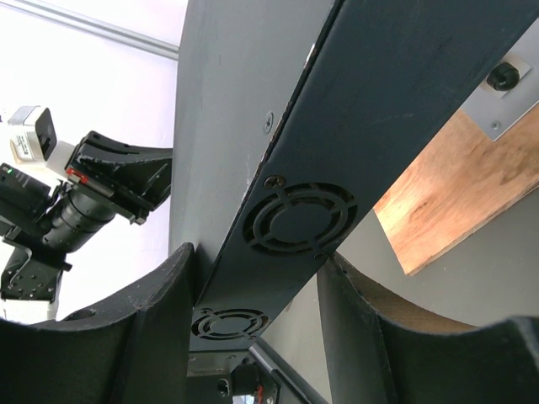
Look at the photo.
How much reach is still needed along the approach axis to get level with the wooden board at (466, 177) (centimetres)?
I'd say 17.1 cm.
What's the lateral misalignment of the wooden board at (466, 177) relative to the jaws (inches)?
8.6 in right.
